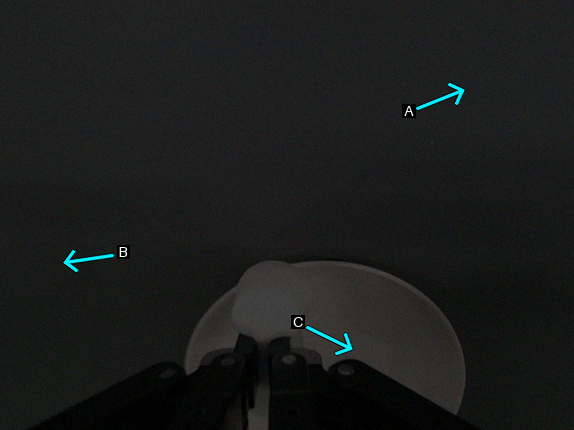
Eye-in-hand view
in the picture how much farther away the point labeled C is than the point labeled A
2.2 inches
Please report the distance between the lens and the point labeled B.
10.2 inches
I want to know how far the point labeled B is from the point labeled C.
8.9 inches
